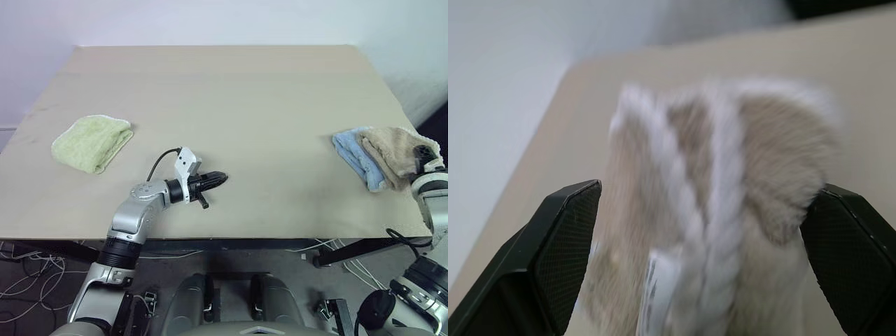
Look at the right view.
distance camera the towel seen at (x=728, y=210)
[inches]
Somewhere near 3.1 in.
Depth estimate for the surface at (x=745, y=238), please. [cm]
The surface at (x=745, y=238) sits about 8.3 cm away.
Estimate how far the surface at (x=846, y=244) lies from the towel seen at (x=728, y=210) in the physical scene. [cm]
roughly 3.0 cm
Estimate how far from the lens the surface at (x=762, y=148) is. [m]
Somewhere near 0.085 m.
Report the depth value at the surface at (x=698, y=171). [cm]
Maybe 8.9 cm.
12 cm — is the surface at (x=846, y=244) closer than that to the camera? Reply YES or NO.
YES.
